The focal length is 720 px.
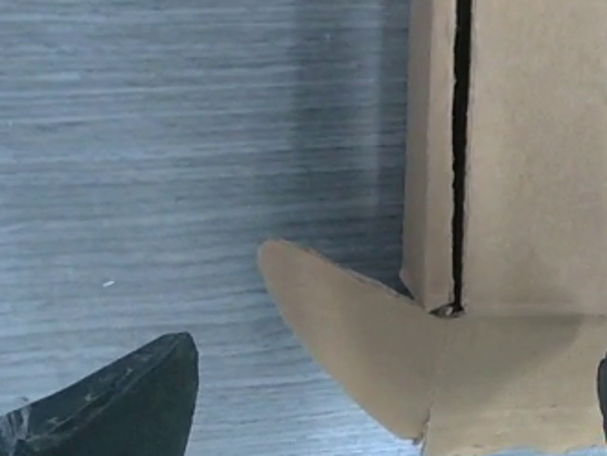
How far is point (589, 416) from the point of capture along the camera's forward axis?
166 mm

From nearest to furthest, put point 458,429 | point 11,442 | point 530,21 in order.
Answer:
point 11,442 < point 530,21 < point 458,429

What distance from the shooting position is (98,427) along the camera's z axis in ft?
0.349

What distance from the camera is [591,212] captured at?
0.146 m

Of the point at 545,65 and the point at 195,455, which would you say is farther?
the point at 195,455

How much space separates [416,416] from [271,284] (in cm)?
6.1

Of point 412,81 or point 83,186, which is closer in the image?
point 412,81

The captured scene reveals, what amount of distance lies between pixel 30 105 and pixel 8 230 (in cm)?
3.5

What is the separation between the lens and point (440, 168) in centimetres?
14.8

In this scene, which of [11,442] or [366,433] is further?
[366,433]

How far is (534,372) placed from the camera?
0.519 ft

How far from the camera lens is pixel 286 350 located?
21.6cm

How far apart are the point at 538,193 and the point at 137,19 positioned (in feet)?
0.402

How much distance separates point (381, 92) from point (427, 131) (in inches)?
2.34

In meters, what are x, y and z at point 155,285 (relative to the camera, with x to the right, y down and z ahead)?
(-0.042, 0.017, 0.214)

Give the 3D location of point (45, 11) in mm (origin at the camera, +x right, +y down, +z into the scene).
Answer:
(-69, -58, 208)

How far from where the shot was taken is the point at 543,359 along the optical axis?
0.511 feet

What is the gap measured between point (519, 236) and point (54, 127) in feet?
0.437

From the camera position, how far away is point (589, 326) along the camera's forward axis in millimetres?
151

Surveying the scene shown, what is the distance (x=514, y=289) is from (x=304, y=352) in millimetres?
84

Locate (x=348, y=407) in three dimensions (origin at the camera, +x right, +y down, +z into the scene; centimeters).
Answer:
(1.4, 5.5, 21.7)

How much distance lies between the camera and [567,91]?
0.144m

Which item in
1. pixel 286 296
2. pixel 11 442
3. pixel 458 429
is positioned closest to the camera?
pixel 11 442
